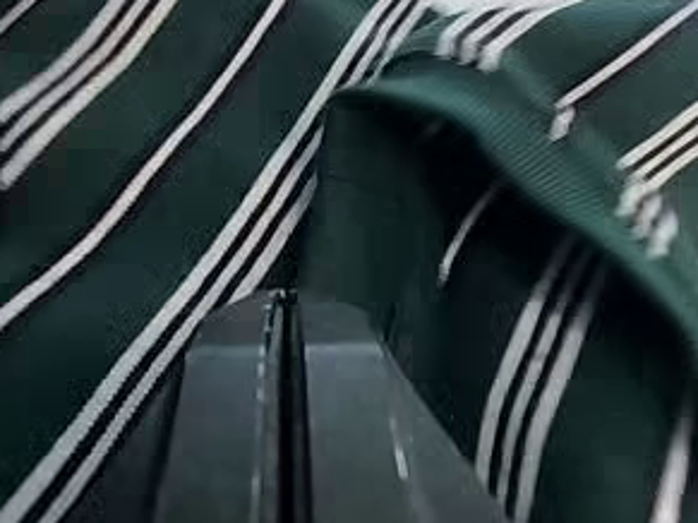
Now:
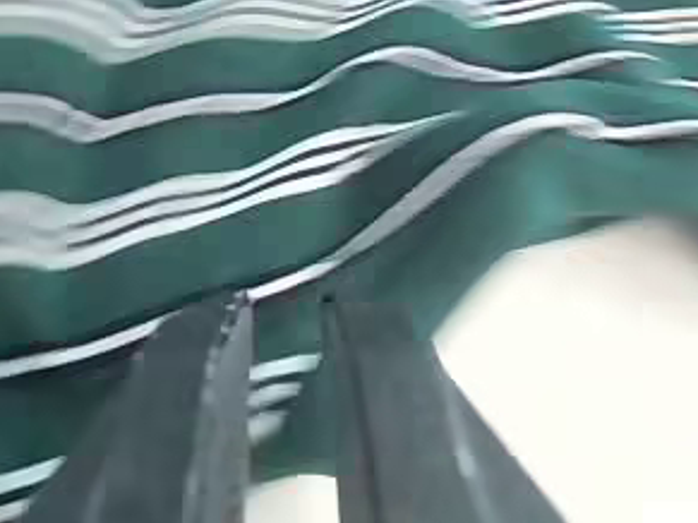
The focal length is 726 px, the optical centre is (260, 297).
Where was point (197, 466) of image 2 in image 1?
on the gripper
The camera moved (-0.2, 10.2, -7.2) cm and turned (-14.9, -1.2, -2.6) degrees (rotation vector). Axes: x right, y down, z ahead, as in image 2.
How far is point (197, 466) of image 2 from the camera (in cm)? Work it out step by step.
Same point in image 1: it moves with the camera, so can't triangulate
Depth ≈ 5.8 cm
